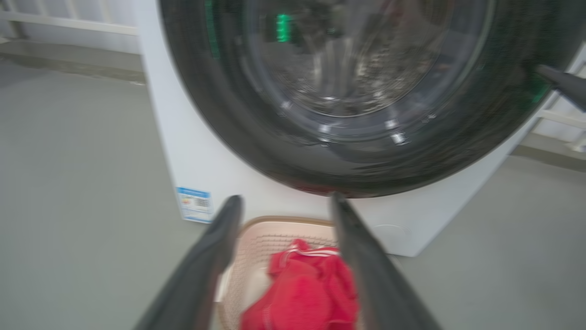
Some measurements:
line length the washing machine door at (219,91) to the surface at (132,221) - 42.2 cm
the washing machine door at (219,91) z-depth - 29.7 cm
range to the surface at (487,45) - 23.9 cm
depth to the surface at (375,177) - 33.9 cm
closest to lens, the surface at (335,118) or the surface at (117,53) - the surface at (335,118)
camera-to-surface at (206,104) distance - 30.2 cm
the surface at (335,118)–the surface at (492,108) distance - 19.6 cm
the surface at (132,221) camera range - 51.2 cm
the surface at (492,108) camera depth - 26.7 cm
